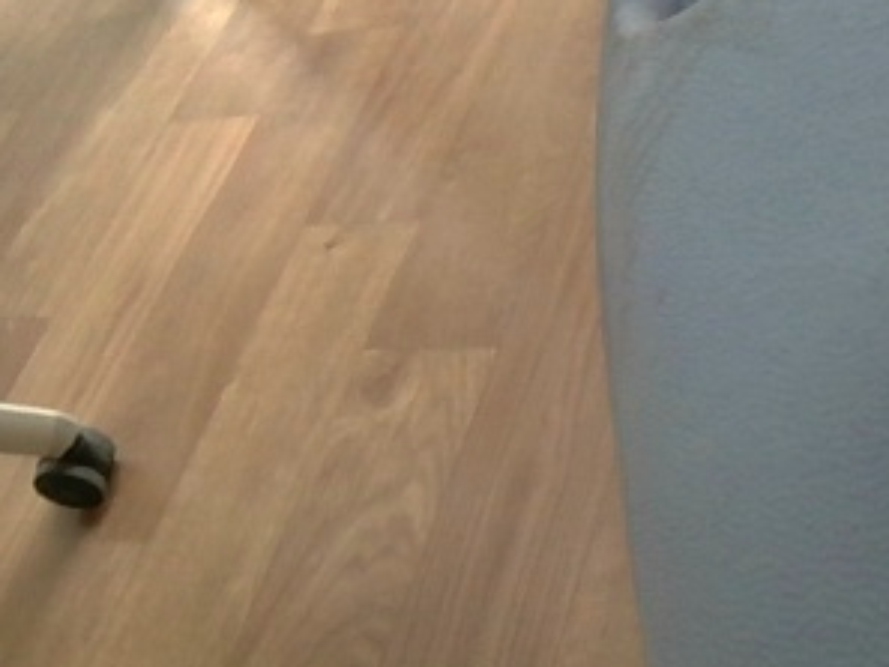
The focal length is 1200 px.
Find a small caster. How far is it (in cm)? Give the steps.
Pixel: (73, 480)
Opposite edges: (67, 507), (83, 427)
Span in the image = sqrt((83 - 67)^2 + (507 - 427)^2) = 82 px
Actual span: about 5.7 cm
Distance = focal length * actual span / span in the image = 1200 * 5.7 / 82 = 83.4 cm
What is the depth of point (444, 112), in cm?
92.1
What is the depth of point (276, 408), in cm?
82.9
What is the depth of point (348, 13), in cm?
103.9
